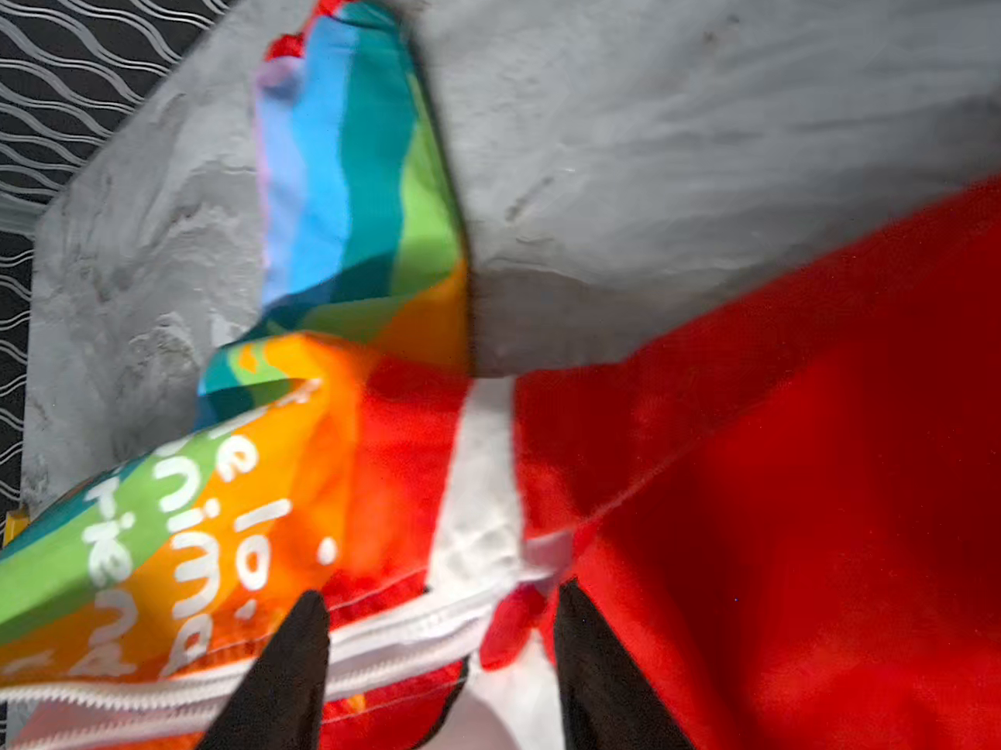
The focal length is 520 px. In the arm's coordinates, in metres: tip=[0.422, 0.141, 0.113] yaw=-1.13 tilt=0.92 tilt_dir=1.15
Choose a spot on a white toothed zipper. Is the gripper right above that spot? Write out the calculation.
White toothed zipper: at (412, 639)
Going straight down, the gripper lands at: (564, 560)
Offset right in the image ≈ -0.047 m
Offset up in the image ≈ -0.027 m
Image right, in the arm's axes = (cos(yaw), sin(yaw)) = (cos(-1.13), sin(-1.13)) = (0.427, -0.904)
Image up, in the arm's axes = (-sin(yaw), cos(yaw)) = (0.904, 0.427)
Move = offset right * image right + offset up * image up = -0.047 * (0.427, -0.904) + (-0.027) * (0.904, 0.427) = (-0.044, 0.031) m
New position = tip + move = (0.422, 0.141) + (-0.044, 0.031) = (0.378, 0.172) m
Length of the move = sqrt((-0.044)^2 + 0.031^2) = 0.054 m
Lined up (within 0.02 m)? 0.054 >= 0.02, so no
